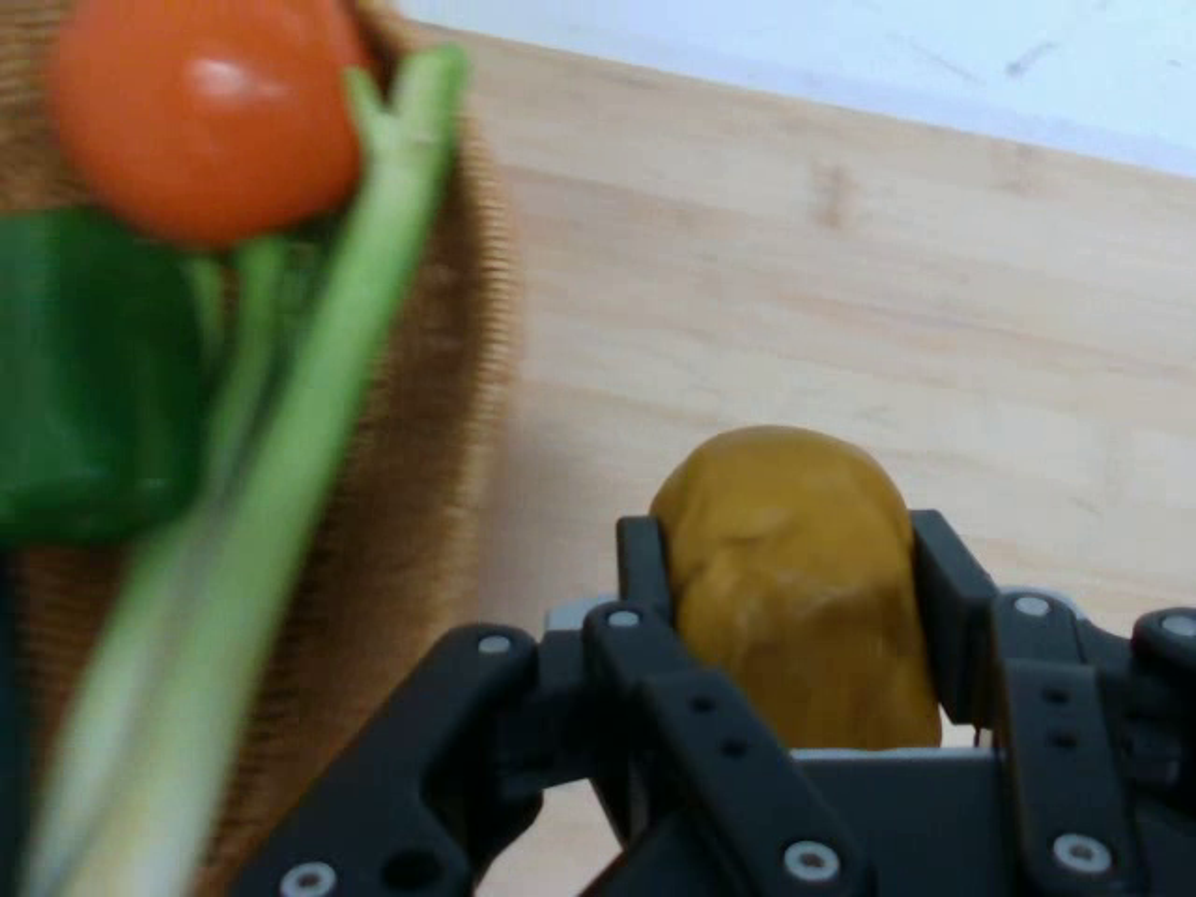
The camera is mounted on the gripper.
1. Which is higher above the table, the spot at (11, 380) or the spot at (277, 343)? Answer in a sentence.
The spot at (11, 380) is higher.
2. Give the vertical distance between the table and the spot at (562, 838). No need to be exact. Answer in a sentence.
Its height is 0 inches.
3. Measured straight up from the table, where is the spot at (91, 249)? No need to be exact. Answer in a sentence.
It's 3 inches up.
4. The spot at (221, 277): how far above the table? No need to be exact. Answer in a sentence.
It's 1 inch up.
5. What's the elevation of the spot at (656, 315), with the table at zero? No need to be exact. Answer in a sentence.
It's 0 inches up.
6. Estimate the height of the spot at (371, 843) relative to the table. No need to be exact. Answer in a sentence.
Its height is 10 inches.
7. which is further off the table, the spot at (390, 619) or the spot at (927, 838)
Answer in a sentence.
The spot at (927, 838) is higher.
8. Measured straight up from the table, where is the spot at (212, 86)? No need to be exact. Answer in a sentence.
It's 4 inches up.
